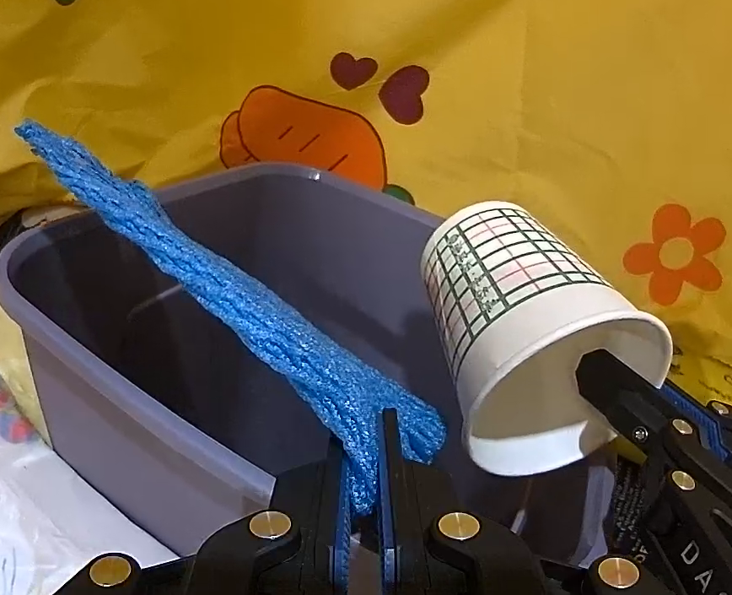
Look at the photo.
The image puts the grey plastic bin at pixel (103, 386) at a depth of 0.126 metres.
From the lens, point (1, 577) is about 0.133 metres away.
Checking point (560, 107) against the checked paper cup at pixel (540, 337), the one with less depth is the checked paper cup at pixel (540, 337).
